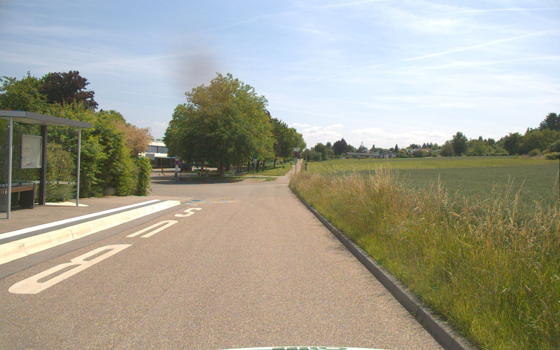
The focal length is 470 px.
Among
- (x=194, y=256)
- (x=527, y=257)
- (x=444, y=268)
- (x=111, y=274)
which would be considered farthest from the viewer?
(x=194, y=256)

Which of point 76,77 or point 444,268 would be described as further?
point 76,77

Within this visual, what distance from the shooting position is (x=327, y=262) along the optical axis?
810 cm

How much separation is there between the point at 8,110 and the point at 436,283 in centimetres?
1053

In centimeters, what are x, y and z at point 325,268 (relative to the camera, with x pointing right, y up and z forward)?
(65, -148, 762)

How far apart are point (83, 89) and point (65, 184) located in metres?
47.6

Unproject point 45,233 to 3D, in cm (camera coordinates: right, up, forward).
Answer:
(-493, -120, 970)

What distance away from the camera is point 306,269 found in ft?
24.3

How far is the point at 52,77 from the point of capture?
64638 mm

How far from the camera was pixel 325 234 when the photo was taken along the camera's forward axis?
1153 centimetres

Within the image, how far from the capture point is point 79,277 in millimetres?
6638

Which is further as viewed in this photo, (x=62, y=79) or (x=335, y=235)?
(x=62, y=79)

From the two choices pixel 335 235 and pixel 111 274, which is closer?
pixel 111 274

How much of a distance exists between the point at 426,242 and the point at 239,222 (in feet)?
28.3

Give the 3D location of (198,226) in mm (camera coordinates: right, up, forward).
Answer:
(-2412, -1441, 13162)

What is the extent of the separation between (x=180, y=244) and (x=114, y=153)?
13228 millimetres

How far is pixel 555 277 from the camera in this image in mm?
3746

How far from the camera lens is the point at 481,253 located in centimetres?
528

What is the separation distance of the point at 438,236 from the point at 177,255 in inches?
184

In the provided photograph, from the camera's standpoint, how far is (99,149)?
19.1 metres

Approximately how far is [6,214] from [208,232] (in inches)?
213

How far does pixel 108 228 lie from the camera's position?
12.2 meters

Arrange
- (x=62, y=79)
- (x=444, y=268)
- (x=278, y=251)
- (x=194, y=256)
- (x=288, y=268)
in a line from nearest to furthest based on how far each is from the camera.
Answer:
1. (x=444, y=268)
2. (x=288, y=268)
3. (x=194, y=256)
4. (x=278, y=251)
5. (x=62, y=79)
